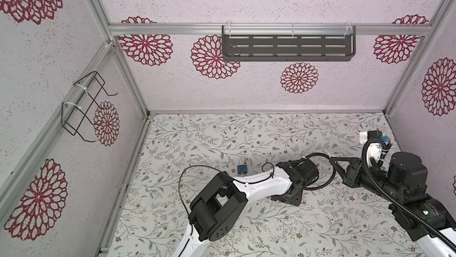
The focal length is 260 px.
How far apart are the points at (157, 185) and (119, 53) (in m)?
0.54
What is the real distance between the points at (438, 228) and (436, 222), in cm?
1.3
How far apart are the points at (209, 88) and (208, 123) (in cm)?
16.2
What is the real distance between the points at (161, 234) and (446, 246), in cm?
79.0
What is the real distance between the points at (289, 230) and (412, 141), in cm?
68.3
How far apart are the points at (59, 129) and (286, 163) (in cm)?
62.6
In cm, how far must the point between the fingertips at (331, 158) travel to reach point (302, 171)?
10.1
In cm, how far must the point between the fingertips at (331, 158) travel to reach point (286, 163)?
12.5
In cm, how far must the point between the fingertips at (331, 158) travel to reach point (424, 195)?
23.0
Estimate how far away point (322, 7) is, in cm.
90.4
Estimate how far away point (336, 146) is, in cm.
111.3
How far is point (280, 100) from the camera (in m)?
1.24
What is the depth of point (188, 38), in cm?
99.4
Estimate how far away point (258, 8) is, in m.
0.90
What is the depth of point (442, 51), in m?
0.93
